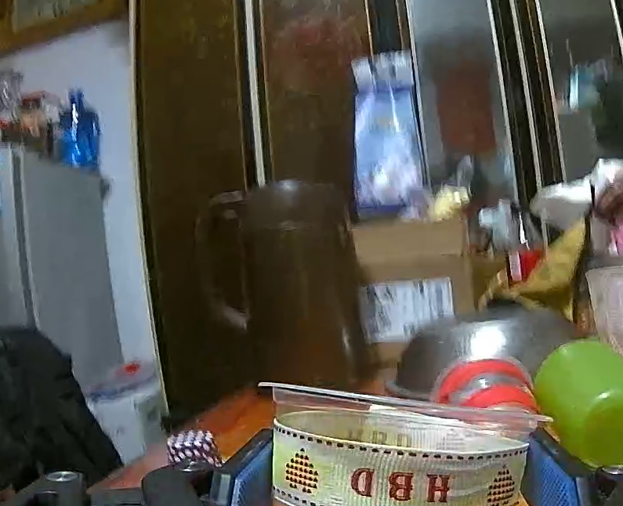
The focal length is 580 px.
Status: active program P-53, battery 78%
Check whether the distance from the camera to the green cup at (595, 402) exceeds 100 millimetres. Return a boolean.
True
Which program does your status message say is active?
The active program is P-53.
Give the 3D distance separating the green cup at (595, 402) and pixel (5, 121). Measure in millimeters.
1572 millimetres
Depth reading at pixel (457, 217)? Measure in millimeters.
775 millimetres
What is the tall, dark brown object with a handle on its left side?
A pitcher
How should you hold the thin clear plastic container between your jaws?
Gently, without crushing its sides
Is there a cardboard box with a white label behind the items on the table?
Yes, a cardboard box with a white label is there.
